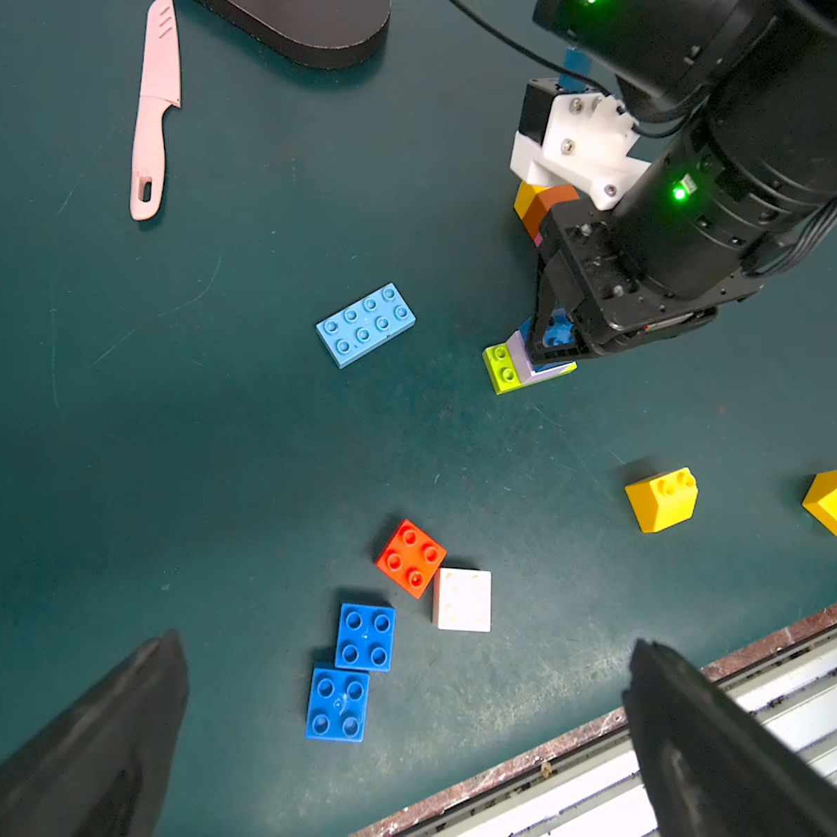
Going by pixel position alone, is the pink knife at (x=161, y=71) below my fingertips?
no

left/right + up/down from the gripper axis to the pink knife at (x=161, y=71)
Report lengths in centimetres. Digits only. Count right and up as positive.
(-18.8, 14.1)

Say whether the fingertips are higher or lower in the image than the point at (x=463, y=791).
higher

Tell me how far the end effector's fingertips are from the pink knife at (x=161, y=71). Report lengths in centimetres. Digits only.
43.5

